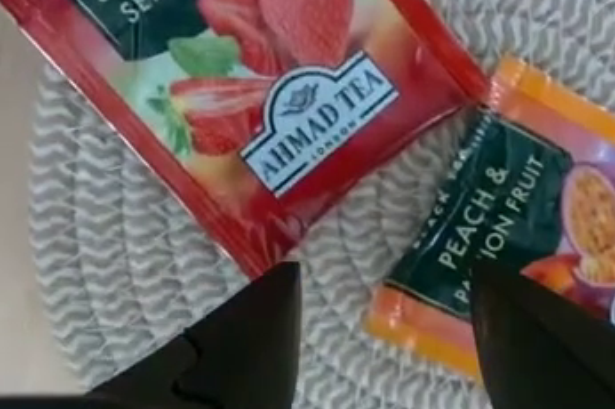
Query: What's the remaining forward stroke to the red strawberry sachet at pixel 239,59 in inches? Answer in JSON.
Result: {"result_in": 0.7}
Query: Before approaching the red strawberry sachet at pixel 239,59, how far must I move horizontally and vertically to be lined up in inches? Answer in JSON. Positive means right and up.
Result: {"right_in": -1.2, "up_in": 1.6}
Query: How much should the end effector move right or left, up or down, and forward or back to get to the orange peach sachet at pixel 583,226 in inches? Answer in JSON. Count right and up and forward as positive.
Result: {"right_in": 1.7, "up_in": 0.2, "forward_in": 0.6}
